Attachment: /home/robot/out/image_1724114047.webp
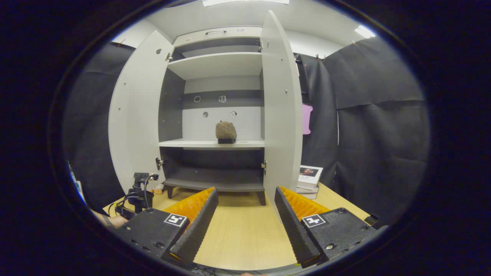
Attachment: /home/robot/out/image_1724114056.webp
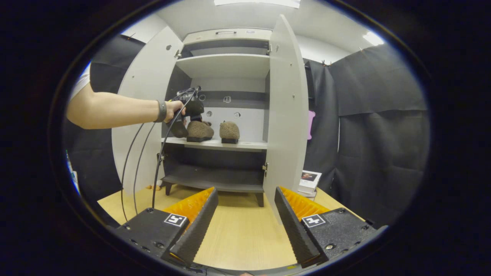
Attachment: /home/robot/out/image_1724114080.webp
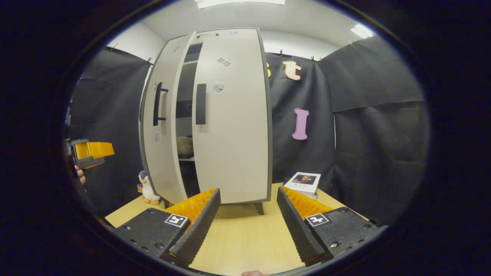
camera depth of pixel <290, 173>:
966 mm.
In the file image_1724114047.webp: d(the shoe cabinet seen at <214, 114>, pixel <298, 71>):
866 mm.
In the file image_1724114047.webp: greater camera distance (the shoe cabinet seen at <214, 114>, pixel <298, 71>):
Pixel <298, 71>.
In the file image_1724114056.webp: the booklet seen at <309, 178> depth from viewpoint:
586 mm.
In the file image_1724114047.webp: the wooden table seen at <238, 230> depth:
308 mm.
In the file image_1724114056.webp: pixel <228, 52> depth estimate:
546 mm.
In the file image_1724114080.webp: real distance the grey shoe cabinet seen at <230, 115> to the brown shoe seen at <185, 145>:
194 mm.
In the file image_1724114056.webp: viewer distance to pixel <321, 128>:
913 mm.
